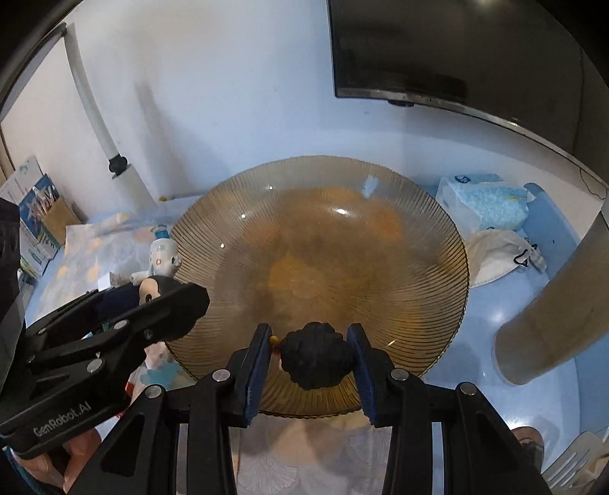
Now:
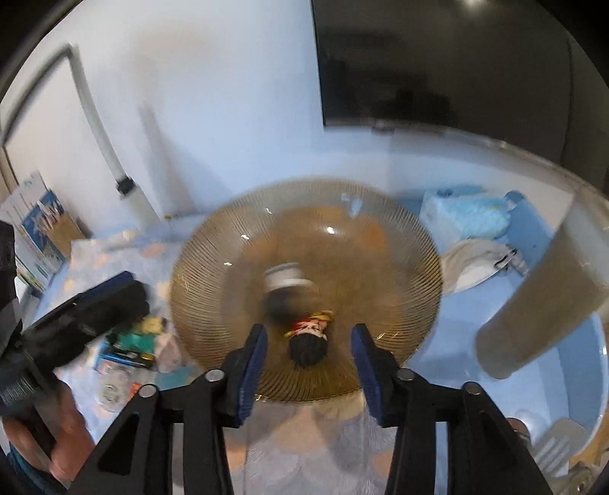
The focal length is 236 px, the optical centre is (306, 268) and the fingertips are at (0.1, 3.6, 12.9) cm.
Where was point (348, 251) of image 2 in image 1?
[359, 237]
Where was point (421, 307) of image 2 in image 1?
[444, 302]
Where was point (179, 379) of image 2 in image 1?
[166, 377]
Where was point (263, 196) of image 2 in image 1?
[265, 174]
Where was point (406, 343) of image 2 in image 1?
[427, 344]
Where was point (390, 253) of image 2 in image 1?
[406, 240]
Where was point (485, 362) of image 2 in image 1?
[504, 366]
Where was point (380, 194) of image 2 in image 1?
[396, 174]
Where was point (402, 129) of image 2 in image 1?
[418, 105]
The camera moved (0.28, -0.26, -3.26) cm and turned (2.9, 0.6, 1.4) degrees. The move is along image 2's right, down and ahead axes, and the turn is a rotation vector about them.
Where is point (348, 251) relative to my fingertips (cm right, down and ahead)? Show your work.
In image 1: (359, 237)
Lens distortion: small
Without the rotation = (359, 237) rotated by (-2.9, -0.6, -1.4) degrees = (356, 248)
Disparity in x = 356 - 348 = 8 px, too small to triangulate
Depth by eye ≈ 29.6 cm
Right of the camera = (x - centre x) · depth / focal length = (348 - 306) · 29.6 / 236 = 5.3 cm
Down from the camera = (y - centre y) · depth / focal length = (251 - 268) · 29.6 / 236 = -2.1 cm
Offset = (right, down, depth) - fingertips = (5.3, -2.1, 29.6) - (0.1, 3.6, 12.9) = (5.2, -5.7, 16.7) cm
If I closed now, would that point be between the fingertips? no
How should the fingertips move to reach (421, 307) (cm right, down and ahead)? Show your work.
In image 1: (444, 302)
Lens distortion: too large to triangulate
Depth by eye ≈ 19.7 cm
Right of the camera ≈ 10.6 cm
Down from the camera ≈ 3.5 cm
Offset = (right, down, depth) - fingertips = (10.6, 3.5, 19.7) - (0.1, 3.6, 12.9) = (10.5, -0.1, 6.8) cm
If I closed now, would that point be between the fingertips? no
